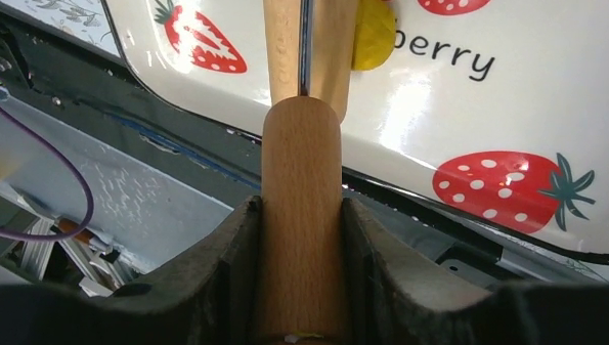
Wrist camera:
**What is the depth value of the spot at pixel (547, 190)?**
approx. 252 millimeters

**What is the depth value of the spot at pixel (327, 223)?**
approx. 131 millimeters

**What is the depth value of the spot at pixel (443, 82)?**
approx. 227 millimeters

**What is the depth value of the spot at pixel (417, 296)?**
approx. 68 millimeters

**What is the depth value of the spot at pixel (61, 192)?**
approx. 672 millimeters

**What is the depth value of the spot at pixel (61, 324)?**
approx. 33 millimeters

